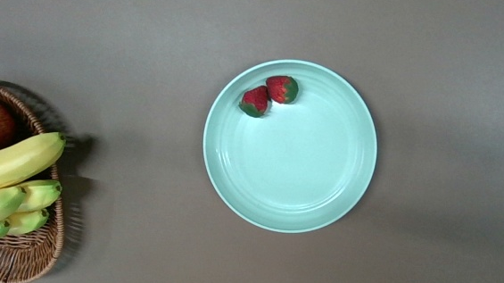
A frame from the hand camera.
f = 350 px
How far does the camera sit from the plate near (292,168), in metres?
0.418 m from the camera.
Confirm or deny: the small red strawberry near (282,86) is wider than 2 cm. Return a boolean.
true
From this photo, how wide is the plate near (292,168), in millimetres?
198 mm, roughly.
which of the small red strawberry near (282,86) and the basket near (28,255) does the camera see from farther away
The basket, it's more distant.
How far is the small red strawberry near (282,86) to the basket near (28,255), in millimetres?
That's roughly 436 mm.
